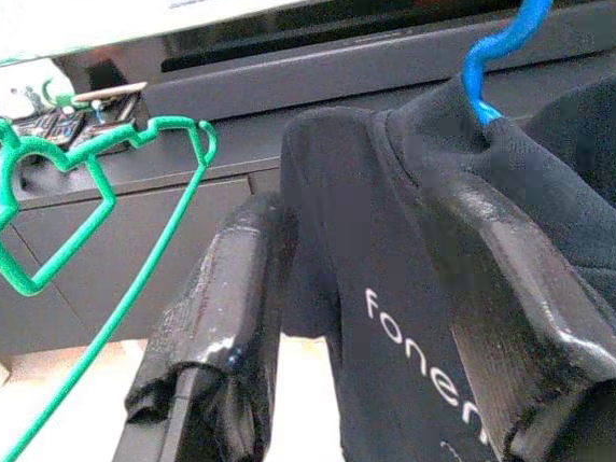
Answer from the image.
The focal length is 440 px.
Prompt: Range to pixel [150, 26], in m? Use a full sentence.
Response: Measured from the camera, pixel [150, 26] is 0.760 metres away.

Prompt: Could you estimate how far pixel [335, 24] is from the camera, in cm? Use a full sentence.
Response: Looking through the camera, pixel [335, 24] is about 78.3 centimetres away.

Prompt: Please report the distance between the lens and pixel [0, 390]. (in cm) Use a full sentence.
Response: Measured from the camera, pixel [0, 390] is 112.7 centimetres away.

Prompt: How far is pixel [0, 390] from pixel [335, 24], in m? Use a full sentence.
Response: Measured point to point, pixel [0, 390] and pixel [335, 24] are 1.227 metres apart.

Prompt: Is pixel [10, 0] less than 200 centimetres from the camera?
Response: Yes

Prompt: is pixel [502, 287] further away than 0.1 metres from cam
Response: No

